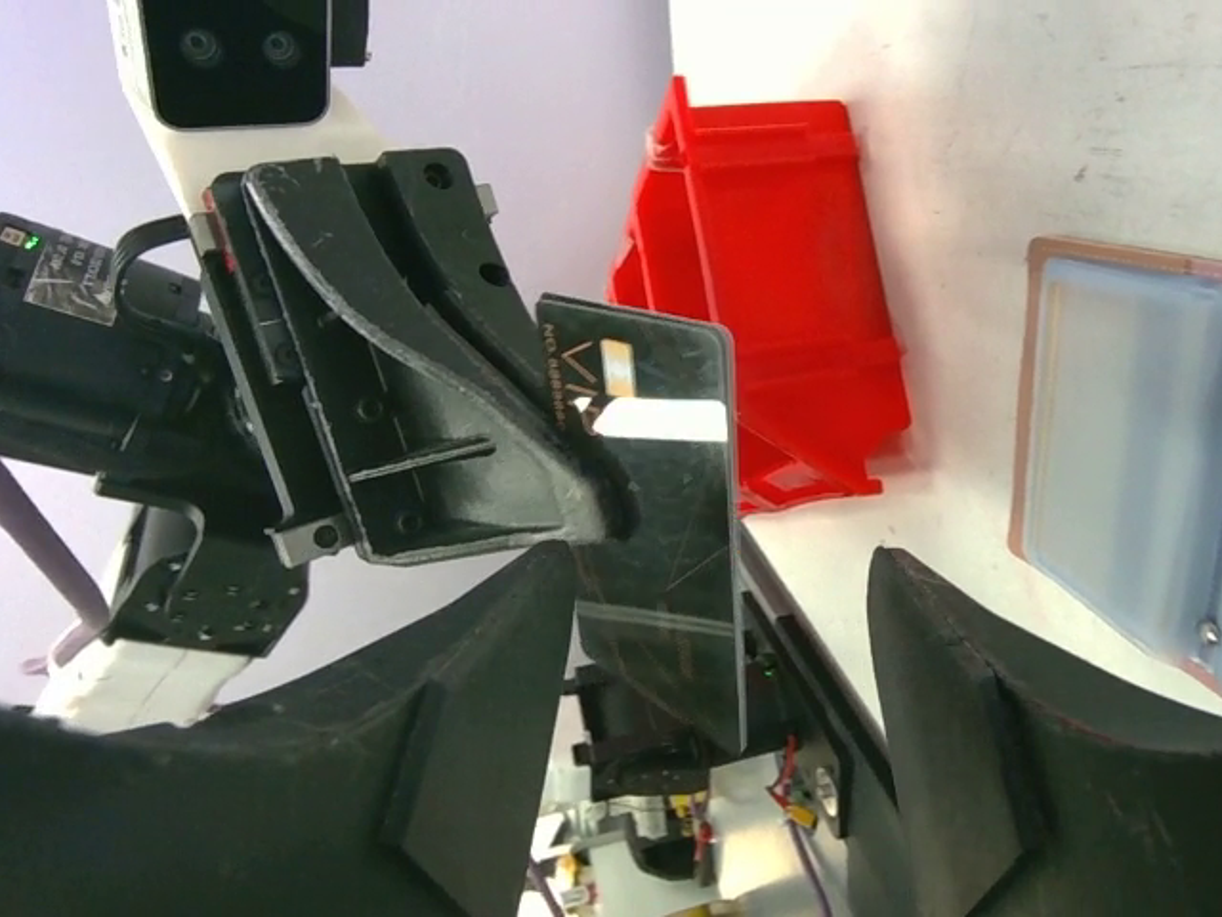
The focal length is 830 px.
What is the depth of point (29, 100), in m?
0.560
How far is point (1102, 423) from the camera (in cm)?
22.9
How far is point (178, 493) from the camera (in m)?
0.275
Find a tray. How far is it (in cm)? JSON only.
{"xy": [772, 287], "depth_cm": 33.3}
